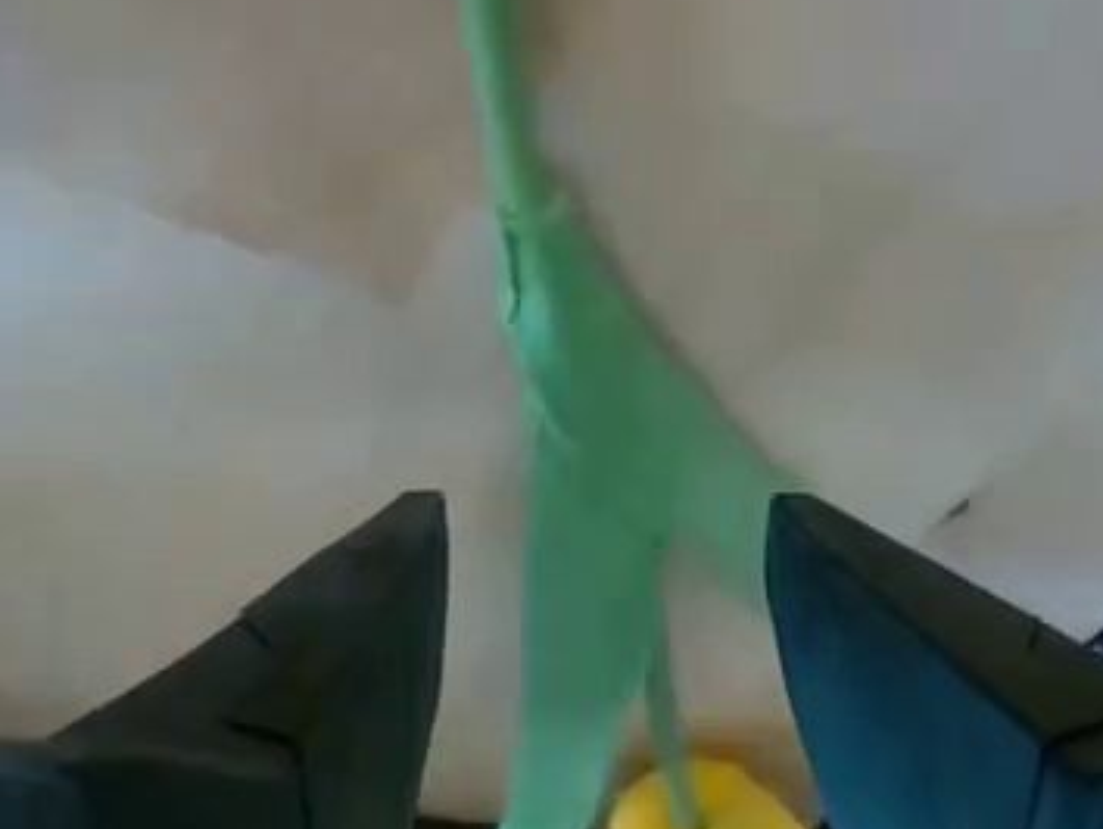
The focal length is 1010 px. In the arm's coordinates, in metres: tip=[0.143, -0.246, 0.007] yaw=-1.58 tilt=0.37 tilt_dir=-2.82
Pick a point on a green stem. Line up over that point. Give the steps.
Green stem: pixel (584, 503)
Going straight down, the gripper lands at: (587, 417)
Offset right in the image ≈ 0.000 m
Offset up in the image ≈ -0.016 m
Image right, in the arm's axes = (cos(yaw), sin(yaw)) = (cos(-1.58), sin(-1.58)) = (-0.009, -1.000)
Image up, in the arm's axes = (-sin(yaw), cos(yaw)) = (1.000, -0.009)
Move = offset right × image right + offset up × image up = 0.000 × (-0.009, -1.000) + (-0.016) × (1.000, -0.009) = (-0.016, 0.000) m
New position = tip + move = (0.143, -0.246) + (-0.016, 0.000) = (0.127, -0.246) m
Distance to move = √((-0.016)² + 0.000²) = 0.016 m
Lined up already (within 0.02 m)? 0.016 < 0.02, so yes
